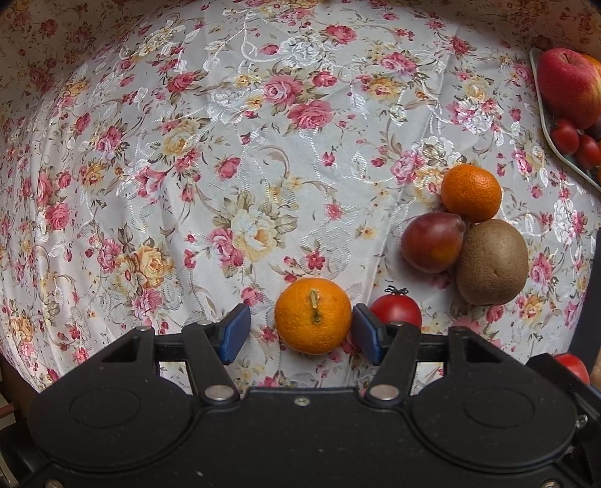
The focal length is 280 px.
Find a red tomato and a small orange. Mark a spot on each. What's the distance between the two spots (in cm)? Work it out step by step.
Red tomato: pixel (398, 309), depth ≈ 14.1 cm
Small orange: pixel (313, 316), depth ≈ 13.4 cm
Gap in the image plane ≈ 4.6 cm
Depth gap = 14.1 - 13.4 = 0.7 cm
Total distance = √(gap in the image plane² + depth gap²) = √(4.6² + 0.7²) = 4.7 cm
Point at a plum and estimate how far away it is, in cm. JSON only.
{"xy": [432, 247], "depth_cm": 14.0}
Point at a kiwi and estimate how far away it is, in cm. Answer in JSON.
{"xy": [492, 262], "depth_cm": 12.7}
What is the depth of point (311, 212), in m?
0.169
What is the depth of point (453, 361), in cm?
6.9
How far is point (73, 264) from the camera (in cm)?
17.0
